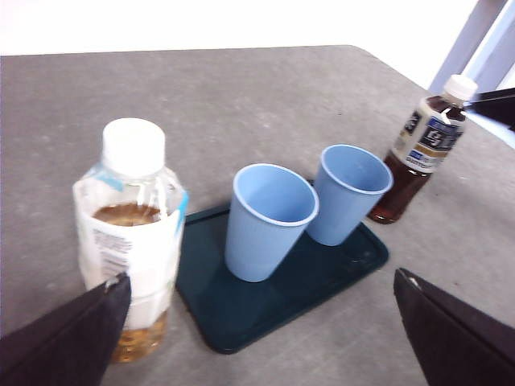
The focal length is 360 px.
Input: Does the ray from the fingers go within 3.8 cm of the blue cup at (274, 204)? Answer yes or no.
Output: no
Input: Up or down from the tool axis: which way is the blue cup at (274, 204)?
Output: To aim directly at the blue cup at (274, 204), the end effector must shift, in its own frame, down.
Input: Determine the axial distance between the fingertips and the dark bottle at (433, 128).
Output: Something like 29.5 cm.
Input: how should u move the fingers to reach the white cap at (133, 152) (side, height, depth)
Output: 6.7 cm left, 2.6 cm up and 7.6 cm forward to reach the white cap at (133, 152).
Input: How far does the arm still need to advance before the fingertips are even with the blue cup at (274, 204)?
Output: 26.1 cm.
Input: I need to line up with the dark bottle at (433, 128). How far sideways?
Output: 18.4 cm right, more or less.
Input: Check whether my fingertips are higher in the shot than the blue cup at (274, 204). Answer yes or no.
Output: No.
